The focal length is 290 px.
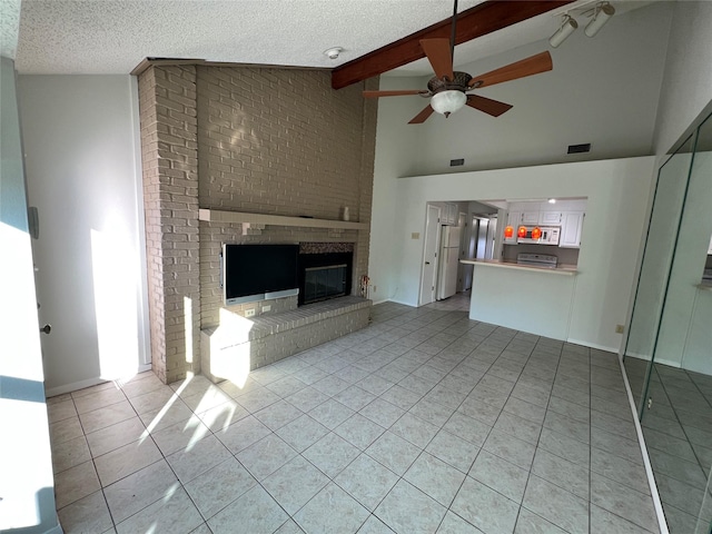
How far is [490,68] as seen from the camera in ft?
17.0

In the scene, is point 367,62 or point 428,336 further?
point 428,336

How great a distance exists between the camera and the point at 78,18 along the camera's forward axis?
1.54 metres

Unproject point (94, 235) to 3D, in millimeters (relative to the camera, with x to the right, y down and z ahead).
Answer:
(-2280, -276, 2531)

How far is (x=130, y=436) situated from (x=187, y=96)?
2785 mm

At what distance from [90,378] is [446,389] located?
10.8 ft

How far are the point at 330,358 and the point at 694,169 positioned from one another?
349 cm

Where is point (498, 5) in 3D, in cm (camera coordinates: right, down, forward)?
(124, -226, 251)

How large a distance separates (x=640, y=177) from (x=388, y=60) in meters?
3.47

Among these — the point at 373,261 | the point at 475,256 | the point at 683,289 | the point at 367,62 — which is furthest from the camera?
the point at 475,256

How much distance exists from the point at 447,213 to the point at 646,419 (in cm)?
468

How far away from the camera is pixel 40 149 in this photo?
223 cm

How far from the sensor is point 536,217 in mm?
5852

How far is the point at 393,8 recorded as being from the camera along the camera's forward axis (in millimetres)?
2262

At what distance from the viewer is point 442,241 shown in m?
6.29

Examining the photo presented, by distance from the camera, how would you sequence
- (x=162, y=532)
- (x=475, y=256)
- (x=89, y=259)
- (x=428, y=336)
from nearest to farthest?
(x=162, y=532) → (x=89, y=259) → (x=428, y=336) → (x=475, y=256)

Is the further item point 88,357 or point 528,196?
point 528,196

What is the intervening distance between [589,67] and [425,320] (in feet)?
15.1

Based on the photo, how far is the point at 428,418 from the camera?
2375 mm

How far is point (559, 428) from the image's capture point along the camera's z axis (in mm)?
2328

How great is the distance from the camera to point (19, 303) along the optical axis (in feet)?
4.07

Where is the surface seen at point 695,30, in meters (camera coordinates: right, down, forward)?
(2.78, -1.93, 2.38)

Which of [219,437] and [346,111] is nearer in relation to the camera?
[219,437]
